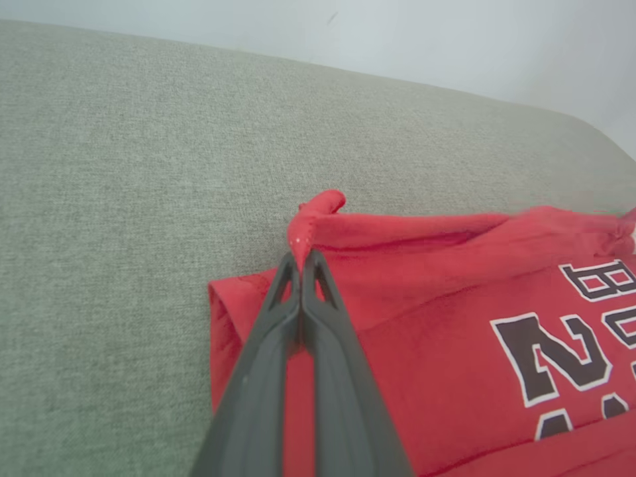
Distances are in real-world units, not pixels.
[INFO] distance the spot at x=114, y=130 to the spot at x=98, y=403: 14.1 cm
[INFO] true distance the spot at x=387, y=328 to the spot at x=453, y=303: 4.7 cm
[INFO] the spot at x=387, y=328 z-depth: 16.0 cm
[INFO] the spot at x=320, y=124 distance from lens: 24.4 cm
